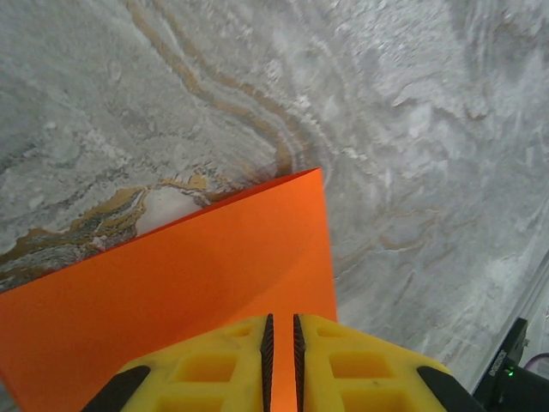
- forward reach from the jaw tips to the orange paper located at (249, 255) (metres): 0.013
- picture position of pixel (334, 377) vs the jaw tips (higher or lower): lower
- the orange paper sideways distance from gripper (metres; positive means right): -0.010
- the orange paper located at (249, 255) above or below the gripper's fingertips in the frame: above
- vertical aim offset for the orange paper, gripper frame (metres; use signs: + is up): +0.017
